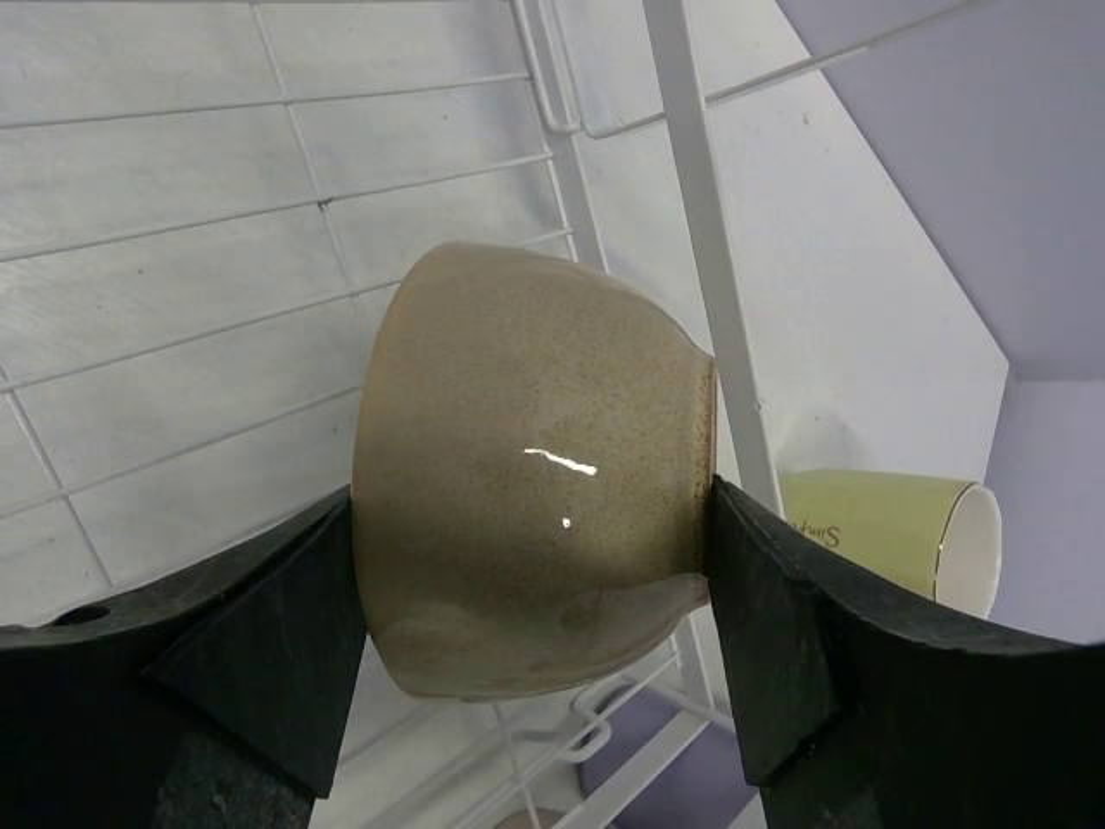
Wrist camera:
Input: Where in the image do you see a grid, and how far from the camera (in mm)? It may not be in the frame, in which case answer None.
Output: (173, 346), 205 mm
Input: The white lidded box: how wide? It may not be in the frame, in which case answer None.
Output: None
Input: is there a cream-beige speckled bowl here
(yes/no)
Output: Yes.
